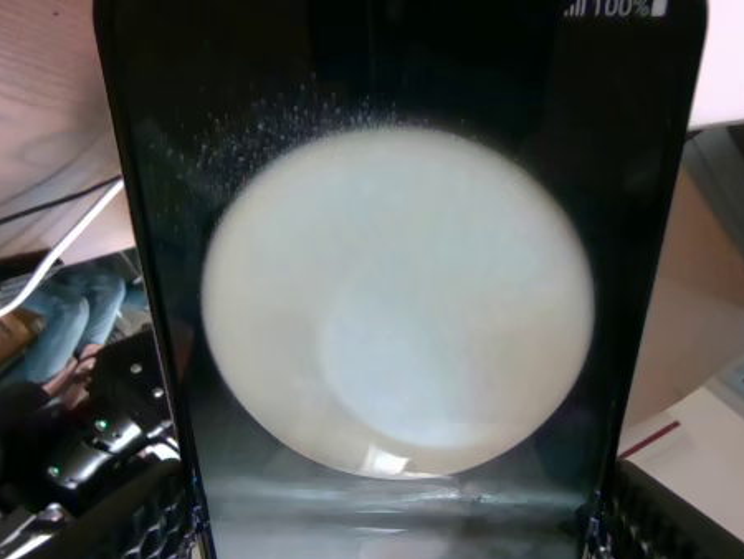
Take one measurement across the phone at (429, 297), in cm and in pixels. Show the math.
Physical size ≈ 7.1 cm
Edges: (149, 297), (647, 297)
Size in the image = 647 - 149 = 498 px
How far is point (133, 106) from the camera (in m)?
0.07
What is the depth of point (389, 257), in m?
0.07
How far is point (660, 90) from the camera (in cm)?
6.5
